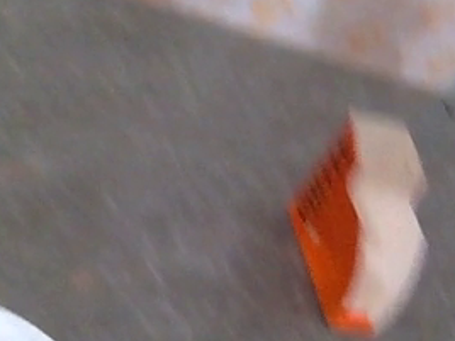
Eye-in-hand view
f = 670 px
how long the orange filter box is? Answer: Approximately 19.1 cm
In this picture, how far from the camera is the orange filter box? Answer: Approximately 53.4 cm
